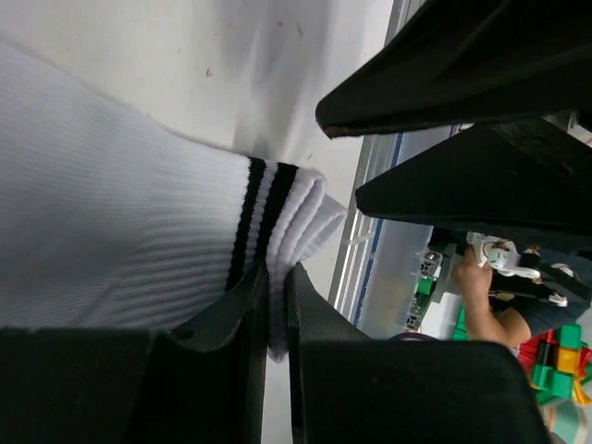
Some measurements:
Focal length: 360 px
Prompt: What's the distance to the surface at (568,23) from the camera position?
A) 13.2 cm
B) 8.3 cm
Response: B

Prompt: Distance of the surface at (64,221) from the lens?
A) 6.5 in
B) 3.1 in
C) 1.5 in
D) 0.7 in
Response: B

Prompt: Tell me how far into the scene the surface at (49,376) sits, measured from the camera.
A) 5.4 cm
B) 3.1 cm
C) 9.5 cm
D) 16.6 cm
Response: B

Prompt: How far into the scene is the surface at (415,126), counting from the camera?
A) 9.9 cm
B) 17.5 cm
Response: A

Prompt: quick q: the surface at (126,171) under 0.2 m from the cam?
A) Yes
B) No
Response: A

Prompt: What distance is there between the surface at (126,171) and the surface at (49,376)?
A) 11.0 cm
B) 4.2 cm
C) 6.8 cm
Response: C

